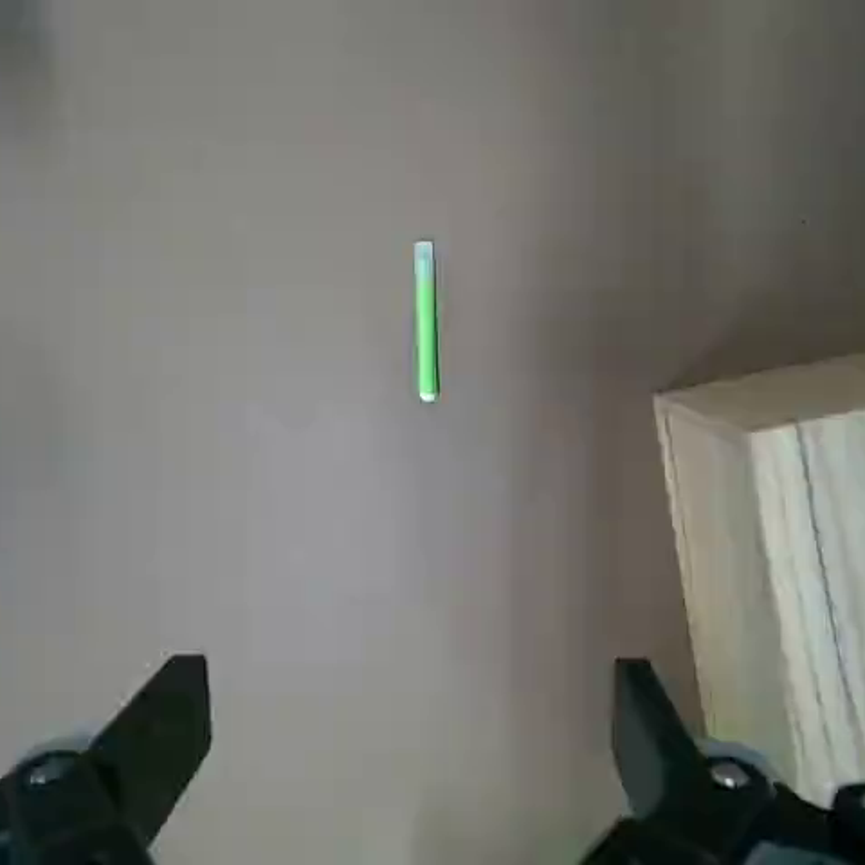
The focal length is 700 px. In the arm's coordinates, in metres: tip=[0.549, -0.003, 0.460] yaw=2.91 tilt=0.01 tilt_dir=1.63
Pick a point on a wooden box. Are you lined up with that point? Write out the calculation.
Wooden box: pixel (847, 491)
Spot straight below the gripper: (449, 428)
Offset right in the image ~ 0.239 m
Offset up in the image ~ -0.015 m
Image right, in the arm's axes = (cos(yaw), sin(yaw)) = (cos(2.91), sin(2.91)) = (-0.973, 0.230)
Image up, in the arm's axes = (-sin(yaw), cos(yaw)) = (-0.230, -0.973)
Move = offset right * image right + offset up * image up = 0.239 * (-0.973, 0.230) + (-0.015) * (-0.230, -0.973) = (-0.229, 0.070) m
Target = tip + move = (0.549, -0.003) + (-0.229, 0.070) = (0.320, 0.067) m
Distance to move = sqrt((-0.229)**2 + 0.070**2) = 0.239 m
Lined up (within 0.02 m)? 0.239 >= 0.02, so no
